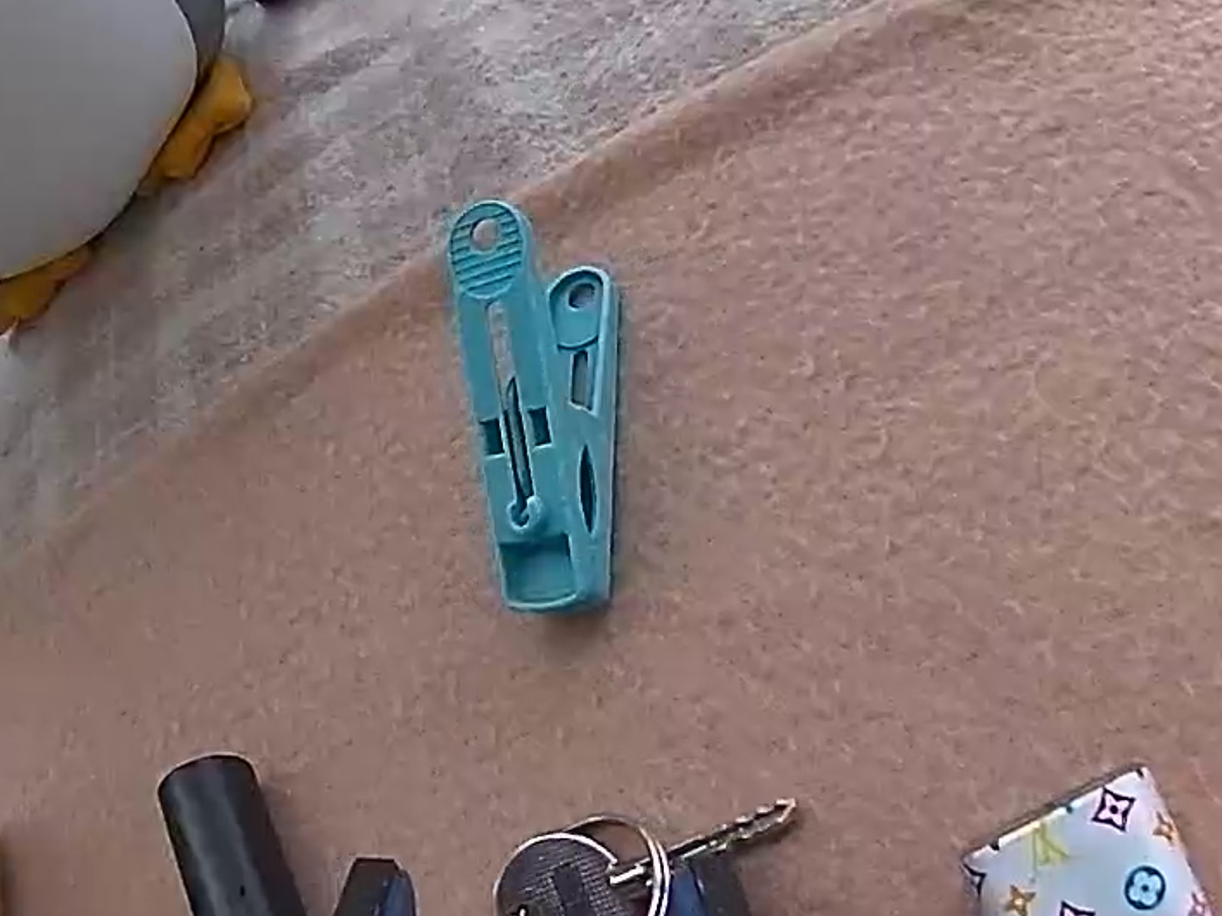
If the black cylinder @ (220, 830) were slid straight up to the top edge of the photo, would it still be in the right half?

no

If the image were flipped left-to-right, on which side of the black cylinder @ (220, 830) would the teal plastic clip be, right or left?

left

